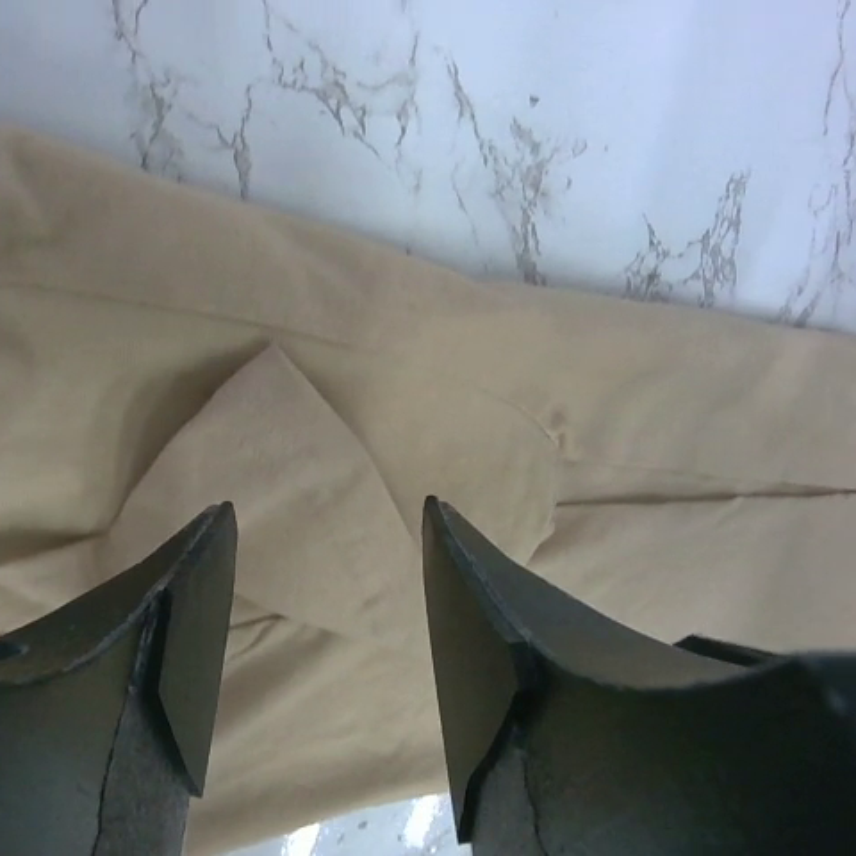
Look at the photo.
Question: State the lateral offset of the tan cloth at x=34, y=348 with respect to the gripper tips.
Answer: left: 6.8cm

Question: How far must the jaws travel forward to reach the level of the tan cloth?
Answer: about 3.8cm

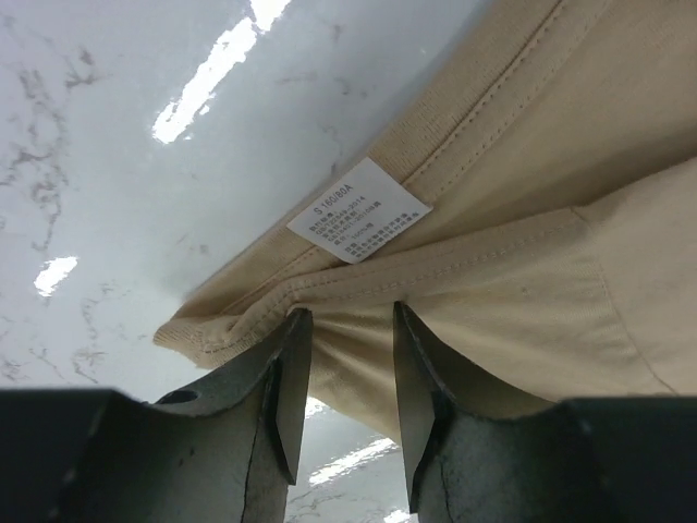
Question: State the lateral offset of the white care label with respect to the gripper tips.
Answer: right: 0.5cm

Question: How far must the jaws travel forward to reach the level of the white care label?
Answer: about 1.4cm

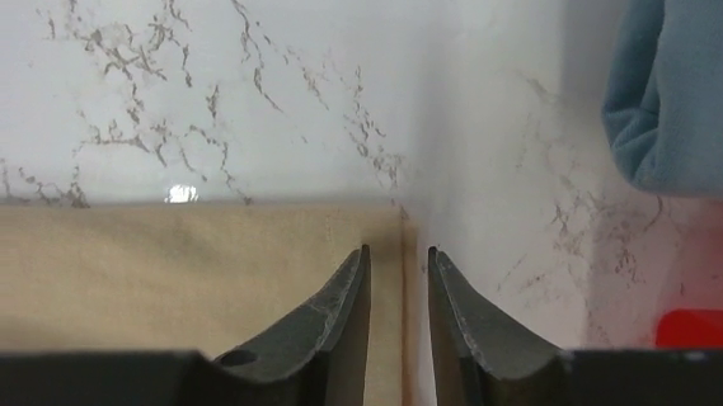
Question: State the lateral offset of the tan cloth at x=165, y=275 with respect to the gripper tips.
Answer: left: 7.7cm

